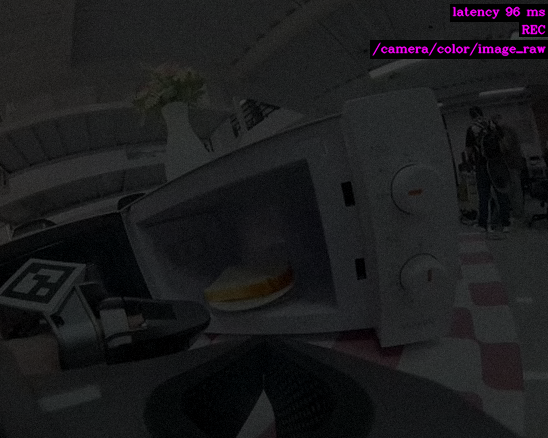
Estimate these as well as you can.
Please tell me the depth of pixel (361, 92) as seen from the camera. approximately 3426mm
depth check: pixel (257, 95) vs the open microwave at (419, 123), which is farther pixel (257, 95)
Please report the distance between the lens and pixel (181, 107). approximately 357mm
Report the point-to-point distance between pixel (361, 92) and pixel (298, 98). approximately 1372mm
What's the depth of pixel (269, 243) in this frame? approximately 495mm
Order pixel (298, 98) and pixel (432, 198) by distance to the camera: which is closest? pixel (432, 198)
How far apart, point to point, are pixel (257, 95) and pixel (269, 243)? approximately 2981mm
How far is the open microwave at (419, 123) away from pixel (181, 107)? approximately 420mm
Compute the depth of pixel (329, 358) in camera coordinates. approximately 70mm
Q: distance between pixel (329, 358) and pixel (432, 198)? approximately 129mm
